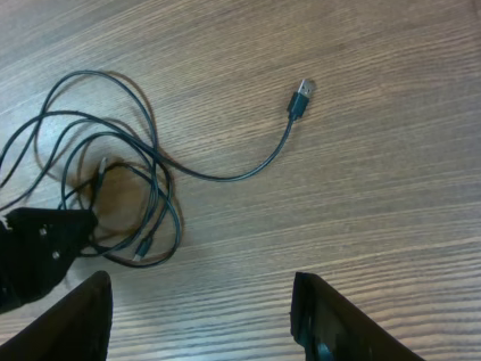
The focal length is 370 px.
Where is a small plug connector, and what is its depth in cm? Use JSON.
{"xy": [300, 97], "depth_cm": 30.6}
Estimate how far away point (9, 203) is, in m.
0.402
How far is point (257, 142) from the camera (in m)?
0.324
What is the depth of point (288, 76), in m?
0.315
